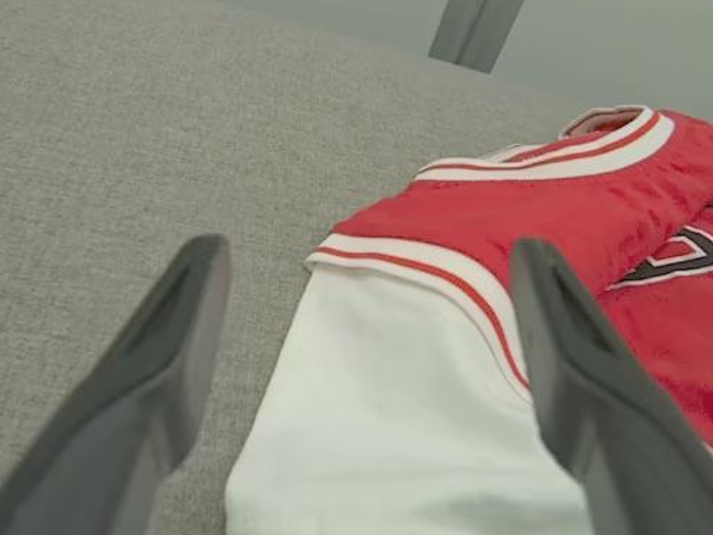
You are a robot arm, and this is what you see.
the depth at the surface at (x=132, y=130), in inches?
approximately 10.9 in
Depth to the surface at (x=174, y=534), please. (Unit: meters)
approximately 0.173 m
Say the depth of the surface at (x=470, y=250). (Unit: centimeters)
approximately 22.6 cm
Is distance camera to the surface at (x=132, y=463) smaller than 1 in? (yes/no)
no
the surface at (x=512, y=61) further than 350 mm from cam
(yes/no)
yes
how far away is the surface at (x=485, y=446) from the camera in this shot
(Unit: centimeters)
approximately 20.1 cm
